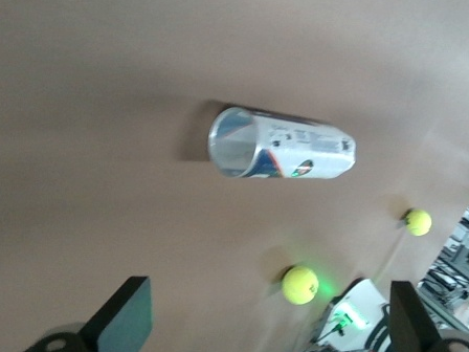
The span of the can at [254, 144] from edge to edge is 7.1 cm.
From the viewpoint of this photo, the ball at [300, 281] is 74.3 cm away.
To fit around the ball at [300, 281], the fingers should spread 6.6 cm.
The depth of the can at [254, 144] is 42.5 cm.
